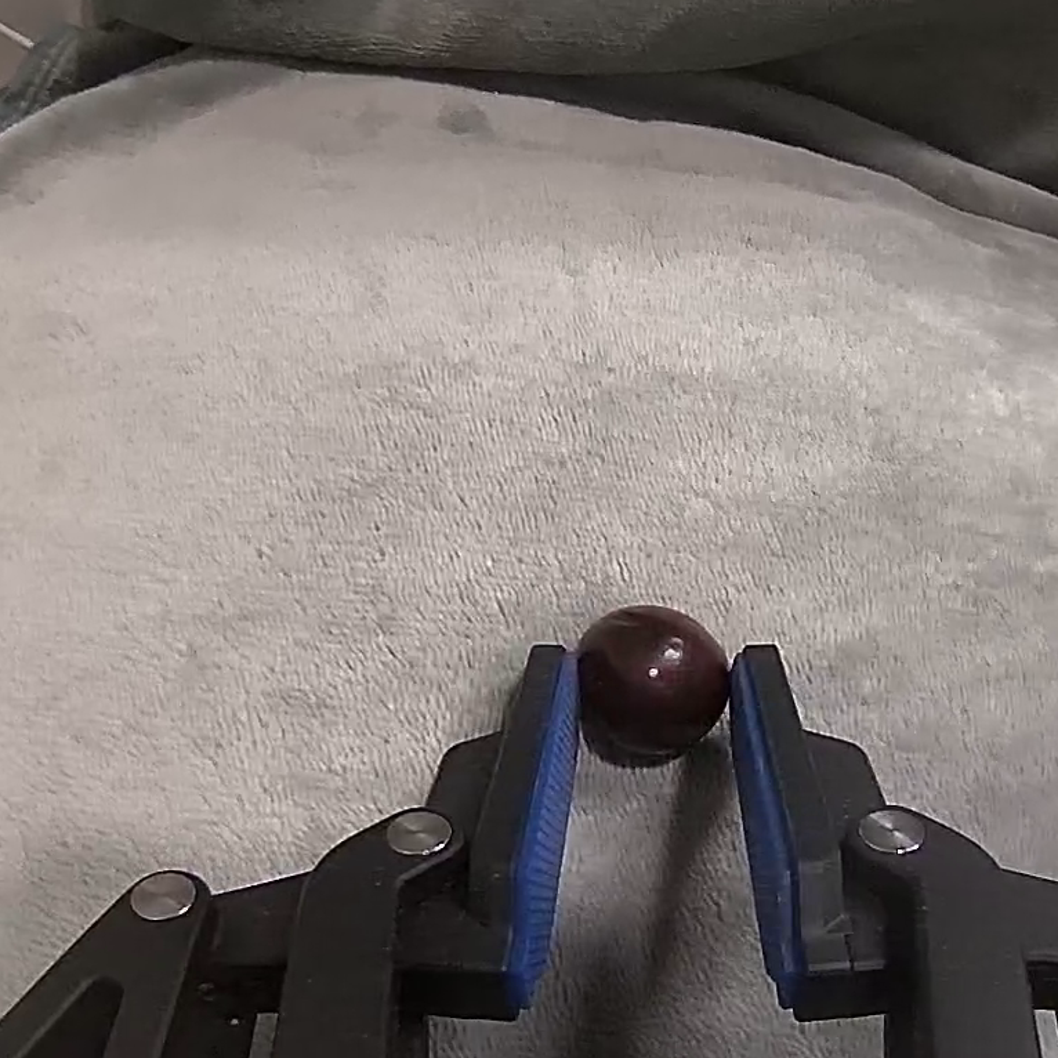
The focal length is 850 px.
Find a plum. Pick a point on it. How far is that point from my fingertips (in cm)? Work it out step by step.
Where the fingertips would meet: pixel (653, 674), depth ≈ 13.1 cm
Plum: pixel (652, 681), depth ≈ 11.5 cm
Forward = object depth - fingertip depth = 11.5 - 13.1 = -1.6 cm
Right of the fingertips ≈ 0.0 cm
Down from the fingertips ≈ -0.3 cm
Total distance = √(forward² + right² + down²) = √((-1.6)² + 0.0² + (-0.3)²) = 1.6 cm
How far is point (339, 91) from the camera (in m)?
0.205
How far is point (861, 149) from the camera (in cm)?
24.3
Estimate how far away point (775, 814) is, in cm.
8.5
